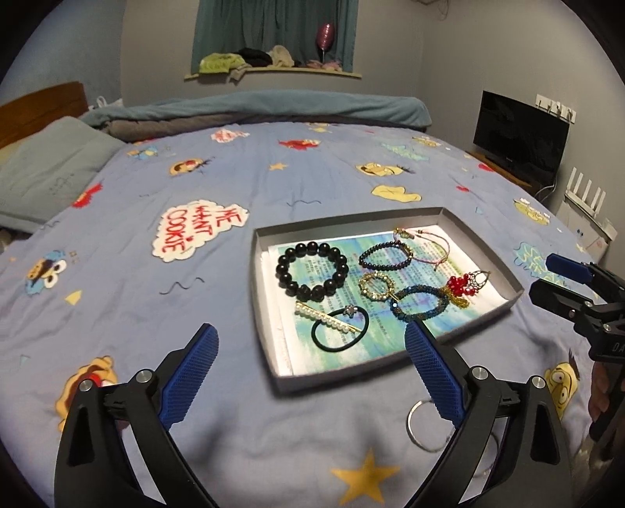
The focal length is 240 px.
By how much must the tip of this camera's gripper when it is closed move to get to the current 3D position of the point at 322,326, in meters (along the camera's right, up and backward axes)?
(0.010, -0.030, -0.091)

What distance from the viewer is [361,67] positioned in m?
1.747

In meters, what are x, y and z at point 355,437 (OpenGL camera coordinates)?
(0.032, -0.135, -0.141)

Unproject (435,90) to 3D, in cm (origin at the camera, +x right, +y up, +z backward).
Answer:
(118.2, 160.3, -166.9)

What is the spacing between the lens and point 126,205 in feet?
1.234

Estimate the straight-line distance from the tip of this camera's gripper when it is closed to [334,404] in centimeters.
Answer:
8.8

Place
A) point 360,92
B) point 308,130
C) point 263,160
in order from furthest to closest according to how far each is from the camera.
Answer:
point 360,92 → point 308,130 → point 263,160

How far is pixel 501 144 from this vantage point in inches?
43.25

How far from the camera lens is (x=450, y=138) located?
1.674 metres

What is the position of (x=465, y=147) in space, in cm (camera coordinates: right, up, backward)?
(125.2, 90.7, -153.2)

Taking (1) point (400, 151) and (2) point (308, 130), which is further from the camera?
(2) point (308, 130)

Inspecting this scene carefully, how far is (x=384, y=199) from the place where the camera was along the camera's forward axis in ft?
1.382

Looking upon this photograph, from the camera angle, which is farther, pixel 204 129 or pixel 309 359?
pixel 204 129

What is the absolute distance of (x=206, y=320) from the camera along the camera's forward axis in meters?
0.220

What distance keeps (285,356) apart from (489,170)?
0.943 m

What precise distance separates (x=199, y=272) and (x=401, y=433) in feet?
0.881

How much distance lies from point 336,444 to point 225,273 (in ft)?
0.701

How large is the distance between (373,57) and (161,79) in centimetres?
198.0

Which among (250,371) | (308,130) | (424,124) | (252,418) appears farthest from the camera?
(424,124)

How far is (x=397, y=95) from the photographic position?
1977 millimetres

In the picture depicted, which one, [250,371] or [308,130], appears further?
[308,130]

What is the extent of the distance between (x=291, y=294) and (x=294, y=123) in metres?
0.956

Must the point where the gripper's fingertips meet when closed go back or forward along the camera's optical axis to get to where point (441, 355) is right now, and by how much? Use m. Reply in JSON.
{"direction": "back", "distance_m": 0.052}

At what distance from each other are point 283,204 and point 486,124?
1706 mm

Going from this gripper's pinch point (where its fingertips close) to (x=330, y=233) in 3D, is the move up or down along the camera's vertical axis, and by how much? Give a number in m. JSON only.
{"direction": "up", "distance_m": 0.068}

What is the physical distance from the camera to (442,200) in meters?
0.442

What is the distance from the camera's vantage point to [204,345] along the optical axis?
3.69 inches
